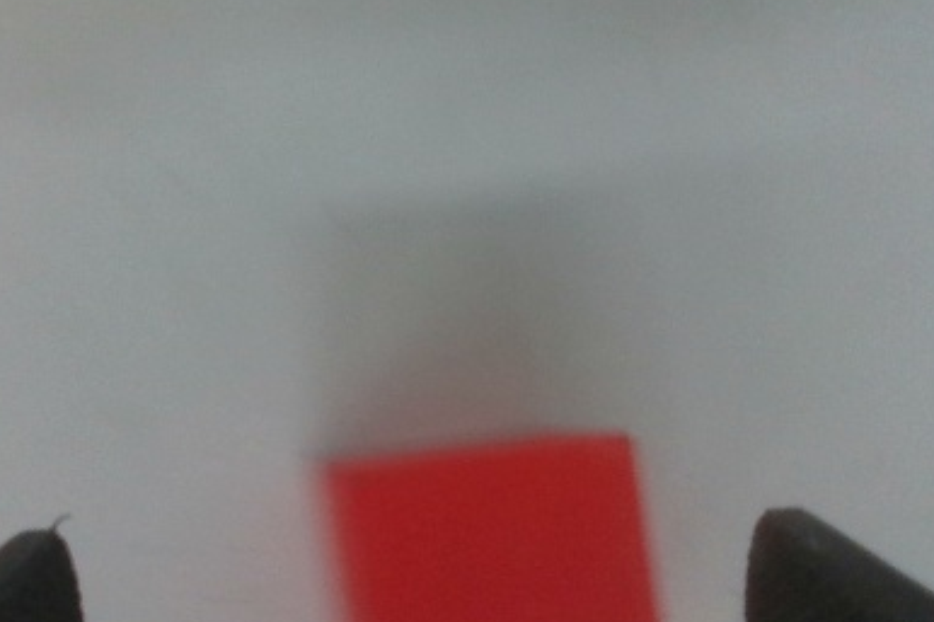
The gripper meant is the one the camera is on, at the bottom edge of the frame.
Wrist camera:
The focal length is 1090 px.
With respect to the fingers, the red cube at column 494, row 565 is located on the right.
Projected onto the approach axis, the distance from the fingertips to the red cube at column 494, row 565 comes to 2 inches.
